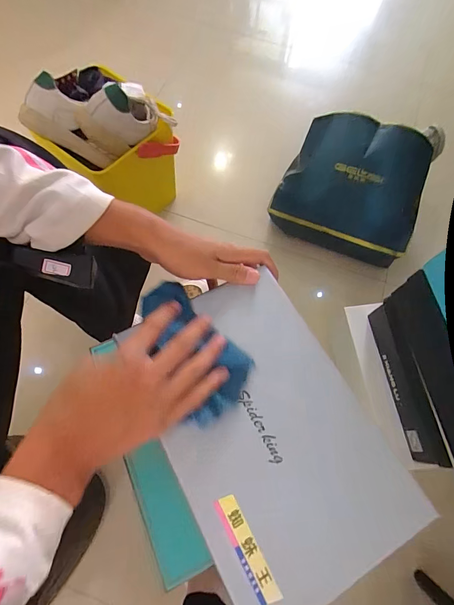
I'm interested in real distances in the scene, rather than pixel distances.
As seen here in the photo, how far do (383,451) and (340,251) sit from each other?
627 mm

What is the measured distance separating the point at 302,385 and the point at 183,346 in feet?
0.47

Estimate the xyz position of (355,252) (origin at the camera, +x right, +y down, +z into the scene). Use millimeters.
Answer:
(330, -129, 851)

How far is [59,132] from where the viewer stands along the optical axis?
66.1 cm

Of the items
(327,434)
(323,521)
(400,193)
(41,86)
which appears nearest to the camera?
(323,521)

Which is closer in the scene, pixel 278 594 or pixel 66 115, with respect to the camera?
pixel 278 594

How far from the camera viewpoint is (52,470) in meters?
0.24

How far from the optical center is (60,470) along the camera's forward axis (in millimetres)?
244

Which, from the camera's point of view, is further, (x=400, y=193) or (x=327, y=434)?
(x=400, y=193)

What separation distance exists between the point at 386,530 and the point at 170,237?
1.079 feet

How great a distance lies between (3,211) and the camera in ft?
0.92

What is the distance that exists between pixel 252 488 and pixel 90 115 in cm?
65.0

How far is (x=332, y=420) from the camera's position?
0.34m

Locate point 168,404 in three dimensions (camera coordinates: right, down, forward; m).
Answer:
(-0.050, 0.088, 0.285)

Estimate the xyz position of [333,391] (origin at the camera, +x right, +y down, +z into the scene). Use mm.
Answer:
(114, 95, 351)

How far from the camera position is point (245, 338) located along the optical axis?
1.199ft

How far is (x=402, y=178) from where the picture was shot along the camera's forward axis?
0.75m

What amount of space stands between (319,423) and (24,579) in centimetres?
27.0

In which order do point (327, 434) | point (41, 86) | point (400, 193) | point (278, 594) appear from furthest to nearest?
point (400, 193)
point (41, 86)
point (327, 434)
point (278, 594)

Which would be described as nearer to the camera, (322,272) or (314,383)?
(314,383)

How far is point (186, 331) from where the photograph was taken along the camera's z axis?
0.32 m

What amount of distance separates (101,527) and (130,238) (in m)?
0.60

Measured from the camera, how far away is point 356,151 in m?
0.74
